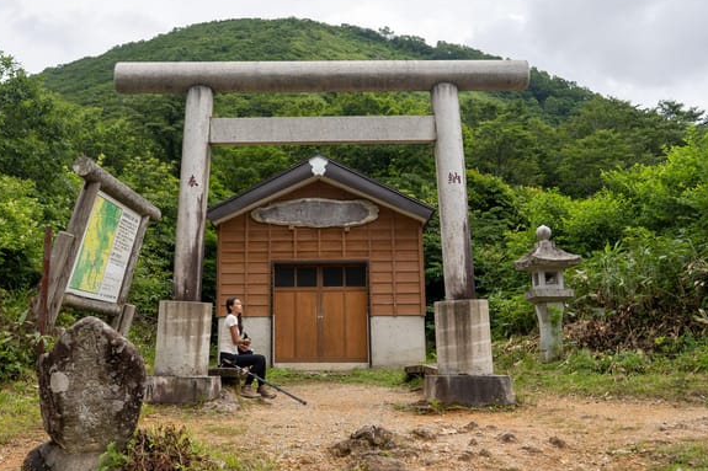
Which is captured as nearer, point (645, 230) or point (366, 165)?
point (645, 230)

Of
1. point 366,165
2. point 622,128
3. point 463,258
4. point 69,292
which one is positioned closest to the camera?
point 69,292

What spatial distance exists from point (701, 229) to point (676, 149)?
515 centimetres

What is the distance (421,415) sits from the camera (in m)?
8.32

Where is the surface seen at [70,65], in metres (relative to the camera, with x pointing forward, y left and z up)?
(46.23, 18.82, 11.27)

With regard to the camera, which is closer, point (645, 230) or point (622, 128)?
point (645, 230)

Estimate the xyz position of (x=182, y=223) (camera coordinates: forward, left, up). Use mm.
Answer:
(8921, 2138, 155)

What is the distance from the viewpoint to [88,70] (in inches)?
1709

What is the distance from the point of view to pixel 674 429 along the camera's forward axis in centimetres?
683

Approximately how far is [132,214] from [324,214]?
26.7 ft

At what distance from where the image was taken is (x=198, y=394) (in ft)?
26.9

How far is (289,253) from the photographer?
51.3 feet

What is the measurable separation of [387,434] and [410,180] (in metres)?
17.3

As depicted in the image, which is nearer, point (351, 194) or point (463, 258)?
point (463, 258)

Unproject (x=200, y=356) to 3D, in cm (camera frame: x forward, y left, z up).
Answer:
(854, 181, -141)

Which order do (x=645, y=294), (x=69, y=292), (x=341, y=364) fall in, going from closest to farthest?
(x=69, y=292) < (x=645, y=294) < (x=341, y=364)

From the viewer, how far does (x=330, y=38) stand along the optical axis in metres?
48.0

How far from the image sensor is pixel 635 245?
15425 millimetres

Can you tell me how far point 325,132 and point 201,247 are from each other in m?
2.18

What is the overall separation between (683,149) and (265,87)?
1328cm

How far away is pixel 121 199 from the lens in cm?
740

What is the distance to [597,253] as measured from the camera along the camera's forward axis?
15.1 meters

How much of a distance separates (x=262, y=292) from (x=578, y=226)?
8.29m
